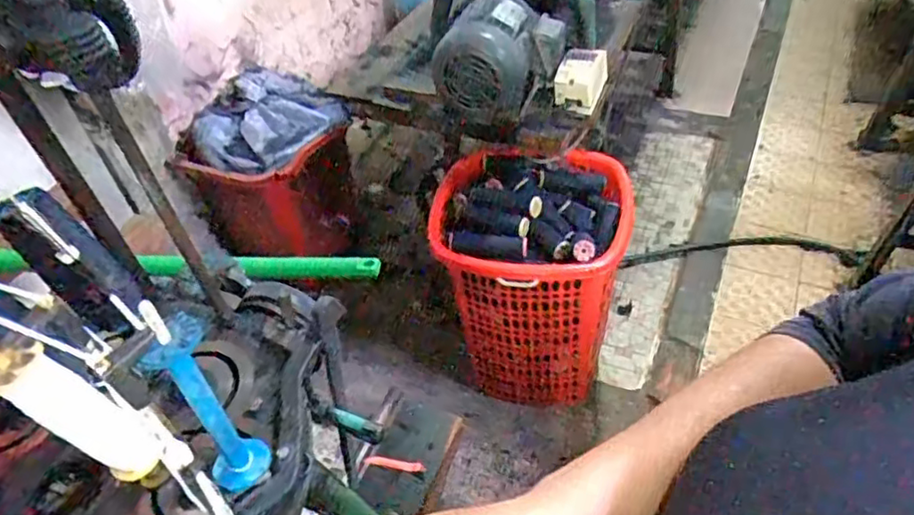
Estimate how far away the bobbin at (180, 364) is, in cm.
48.9
